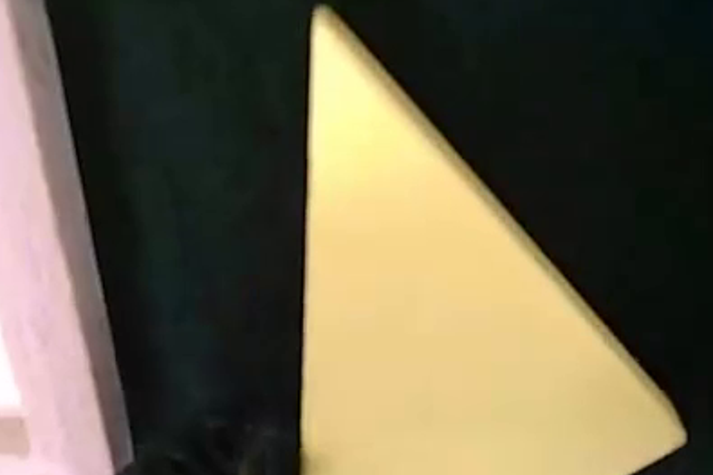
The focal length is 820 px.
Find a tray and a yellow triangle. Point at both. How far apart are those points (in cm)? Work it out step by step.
Tray: pixel (40, 232), depth ~ 9.6 cm
Yellow triangle: pixel (439, 360), depth ~ 10.8 cm
Offset in the image plane ~ 5.1 cm
Depth offset = 10.8 - 9.6 = 1.2 cm
Straight-line distance = sqrt(offset in the image plane**2 + depth offset**2) = sqrt(5.1**2 + 1.2**2) = 5.2 cm
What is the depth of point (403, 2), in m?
0.085
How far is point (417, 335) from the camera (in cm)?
10.6
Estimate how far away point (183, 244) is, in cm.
10.1
